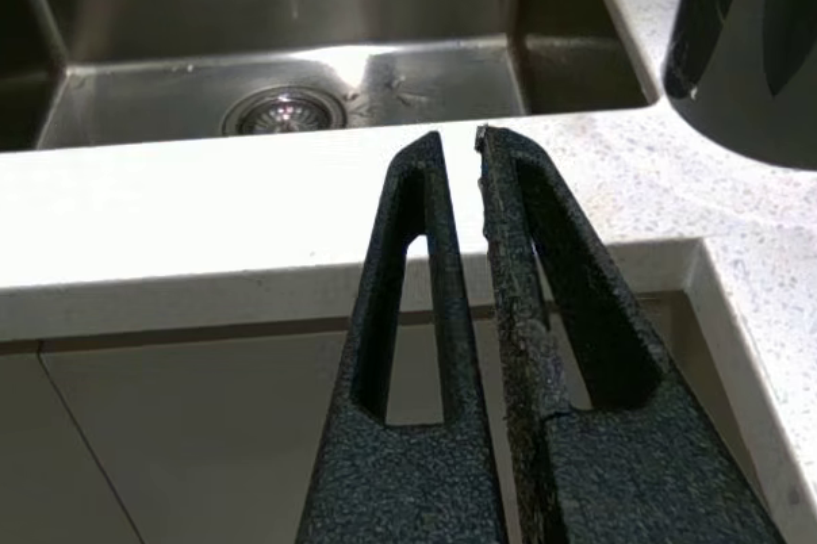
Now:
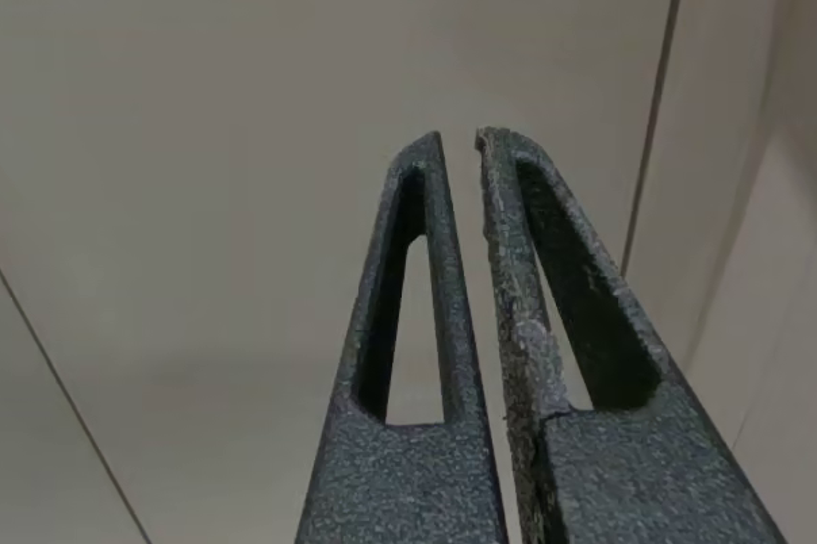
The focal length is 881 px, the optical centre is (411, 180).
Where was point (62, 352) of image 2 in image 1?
out of view
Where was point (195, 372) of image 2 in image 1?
out of view
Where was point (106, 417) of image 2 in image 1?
out of view
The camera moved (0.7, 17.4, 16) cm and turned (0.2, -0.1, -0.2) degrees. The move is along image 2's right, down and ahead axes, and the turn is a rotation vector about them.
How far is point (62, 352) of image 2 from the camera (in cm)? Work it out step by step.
In image 1: out of view, so can't triangulate
Depth ~ 45.7 cm
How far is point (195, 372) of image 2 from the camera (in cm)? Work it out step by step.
In image 1: out of view, so can't triangulate
Depth ~ 47.5 cm
